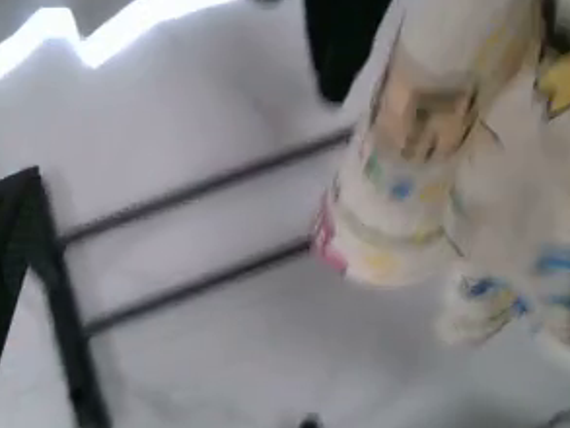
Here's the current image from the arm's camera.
The point at (463, 393) appears at a camera distance of 0.787 meters.
Seen from the camera, the point at (292, 92) lies at a depth of 0.990 meters.
The estimated distance from the point at (341, 133) to the point at (201, 228) is 0.260 meters.
The z-distance from the camera to the point at (201, 228) is 0.891 meters.
In camera coordinates, the point at (94, 129) has a depth of 0.946 meters.
From where the picture was taken, the point at (71, 353) is about 0.773 meters away.
Along the camera's viewing axis, the point at (341, 133) is 0.967 meters out.
